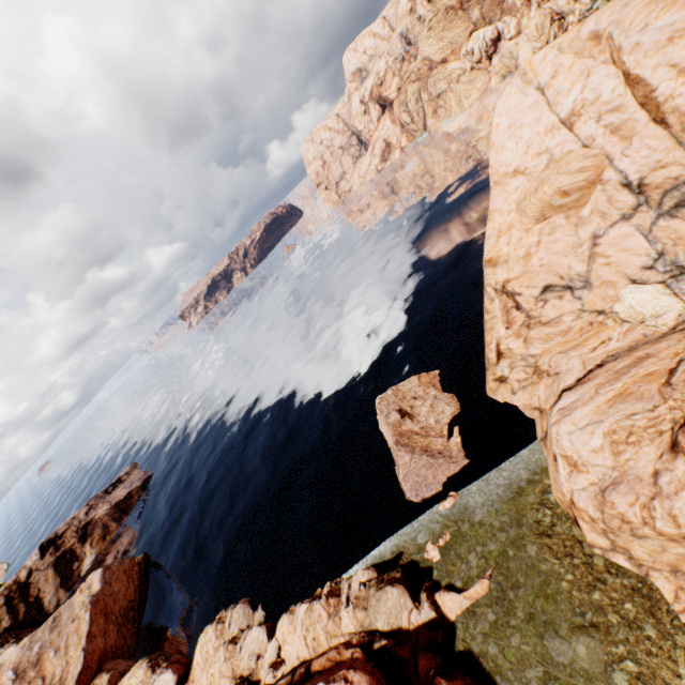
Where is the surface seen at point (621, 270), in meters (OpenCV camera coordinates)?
(18.16, -4.71, 22.31)

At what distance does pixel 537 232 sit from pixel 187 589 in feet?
182

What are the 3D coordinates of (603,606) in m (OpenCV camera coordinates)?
(12.10, 12.25, 15.90)

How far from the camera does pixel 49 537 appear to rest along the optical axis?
7038 cm

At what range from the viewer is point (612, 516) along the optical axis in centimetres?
1605

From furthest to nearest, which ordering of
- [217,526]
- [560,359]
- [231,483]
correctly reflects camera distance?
[231,483] → [217,526] → [560,359]

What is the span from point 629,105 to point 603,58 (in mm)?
3272

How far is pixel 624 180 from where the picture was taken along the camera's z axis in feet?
67.1

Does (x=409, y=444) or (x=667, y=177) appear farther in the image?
(x=409, y=444)

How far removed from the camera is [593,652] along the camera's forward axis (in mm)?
14969

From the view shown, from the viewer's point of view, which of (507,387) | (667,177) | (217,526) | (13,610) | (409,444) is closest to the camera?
(667,177)

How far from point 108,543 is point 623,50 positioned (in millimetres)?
100497

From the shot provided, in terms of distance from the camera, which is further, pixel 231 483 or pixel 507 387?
pixel 231 483

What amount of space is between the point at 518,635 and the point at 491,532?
5869 millimetres

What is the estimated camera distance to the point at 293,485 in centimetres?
4266

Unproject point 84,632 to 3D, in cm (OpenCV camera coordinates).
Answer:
(-3045, 3410, 4034)

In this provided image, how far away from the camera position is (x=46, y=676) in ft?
135

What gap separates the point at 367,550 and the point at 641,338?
25.9 meters

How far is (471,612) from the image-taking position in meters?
19.6

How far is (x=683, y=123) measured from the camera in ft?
53.8

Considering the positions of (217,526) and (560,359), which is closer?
(560,359)

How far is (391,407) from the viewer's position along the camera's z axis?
124 feet

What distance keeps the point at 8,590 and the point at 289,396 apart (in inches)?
2647
